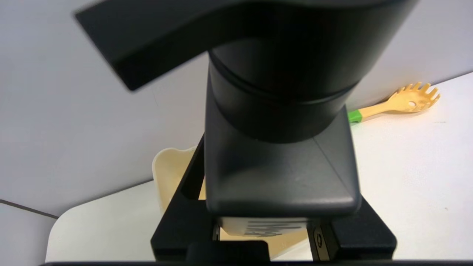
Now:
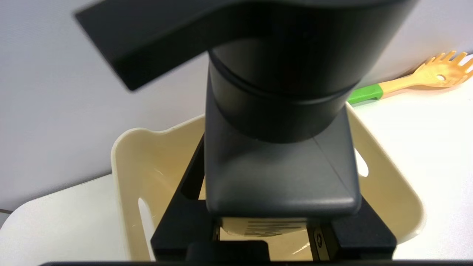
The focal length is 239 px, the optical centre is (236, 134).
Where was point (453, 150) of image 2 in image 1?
[420, 164]
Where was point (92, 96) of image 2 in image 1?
[134, 124]
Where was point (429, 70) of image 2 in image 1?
[401, 98]
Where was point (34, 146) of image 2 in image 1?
[87, 161]
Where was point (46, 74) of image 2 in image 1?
[106, 110]
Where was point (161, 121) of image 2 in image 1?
[181, 142]
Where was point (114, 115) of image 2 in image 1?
[146, 138]
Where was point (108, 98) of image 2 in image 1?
[144, 125]
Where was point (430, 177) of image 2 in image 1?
[400, 186]
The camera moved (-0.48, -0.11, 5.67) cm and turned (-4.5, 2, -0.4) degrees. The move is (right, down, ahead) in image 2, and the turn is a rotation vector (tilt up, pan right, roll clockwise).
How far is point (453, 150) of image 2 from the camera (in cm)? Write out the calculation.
In image 1: (420, 164)
Lens distortion: small
With the camera's turn undone = (420, 164) rotated by (4.5, -2, 0.4) degrees = (406, 146)
Parallax in x = 406 − 453 = -47 px
Pixels from centre = 406 − 236 = 170 px
Depth = (focal length × move right − pixels from centre × move ahead) / parallax = (239 × (-0.48) − 170 × 5.67) / (-47) = (-114.72 − 963.9) / (-47) = -1078.62 / (-47) = 22.9 cm
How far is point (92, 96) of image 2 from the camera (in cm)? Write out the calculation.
In image 1: (134, 124)
Lens distortion: small
With the camera's turn undone = (134, 124) rotated by (4.5, -2, 0.4) degrees = (123, 104)
Parallax in x = 123 − 92 = 31 px
Pixels from centre = 123 − 236 = -113 px
Depth = (focal length × move right − pixels from centre × move ahead) / parallax = (239 × (-0.48) − (-113) × 5.67) / 31 = (-114.72 − (-640.71)) / 31 = 525.99 / 31 = 17.0 cm
